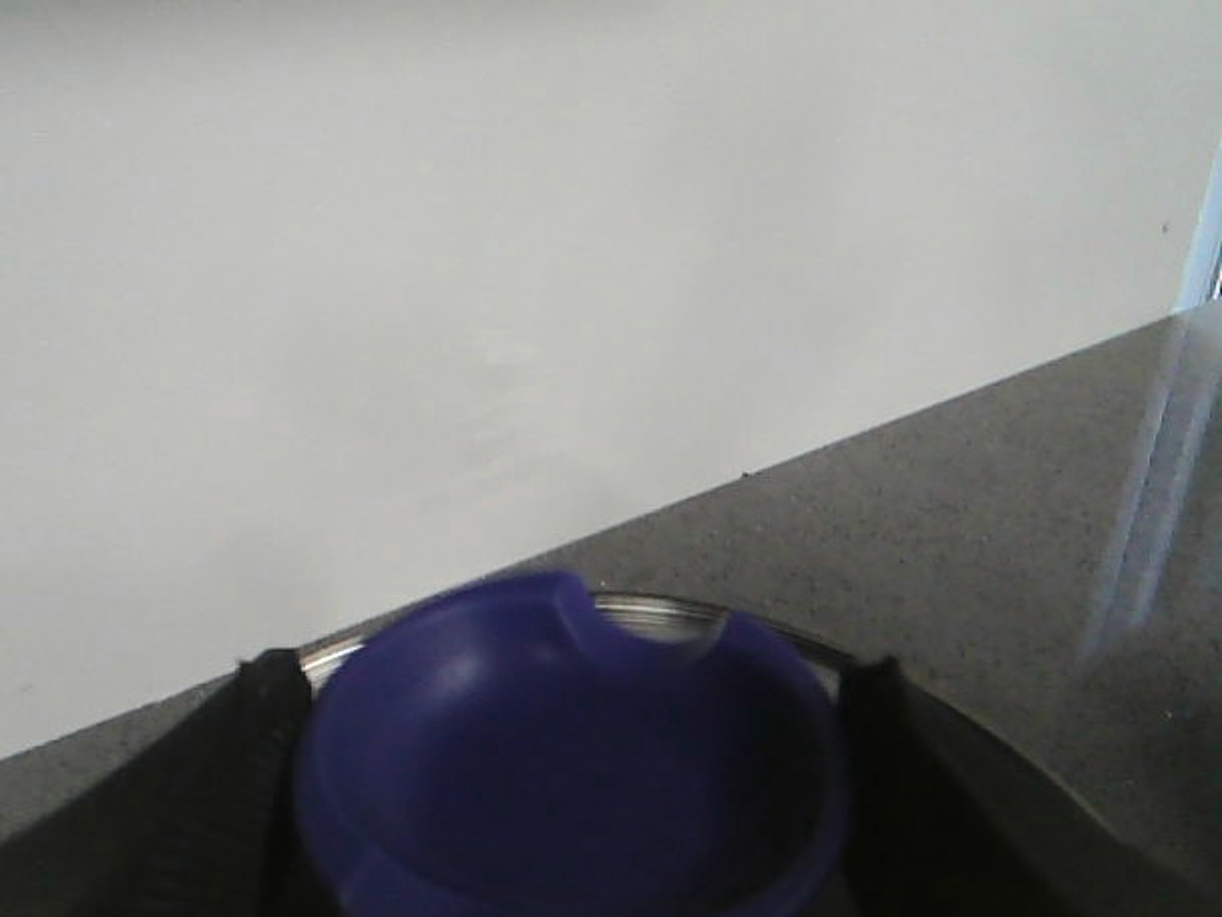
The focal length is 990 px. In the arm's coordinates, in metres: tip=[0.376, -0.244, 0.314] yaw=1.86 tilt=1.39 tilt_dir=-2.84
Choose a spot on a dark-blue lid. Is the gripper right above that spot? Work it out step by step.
Dark-blue lid: at (569, 797)
Spot straight below the gripper: (576, 734)
Error right in the image ≈ -0.001 m
Error up in the image ≈ -0.007 m
Image right, in the arm's axes = (cos(yaw), sin(yaw)) = (cos(1.86), sin(1.86)) = (-0.285, 0.958)
Image up, in the arm's axes = (-sin(yaw), cos(yaw)) = (-0.958, -0.285)
Move = error right × image right + error up × image up = -0.001 × (-0.285, 0.958) + (-0.007) × (-0.958, -0.285) = (0.007, 0.001) m
Target = tip + move = (0.376, -0.244) + (0.007, 0.001) = (0.383, -0.243) m
Distance to move = √(0.007² + 0.001²) = 0.007 m
Lined up (within 0.02 m)? 0.007 < 0.02, so yes
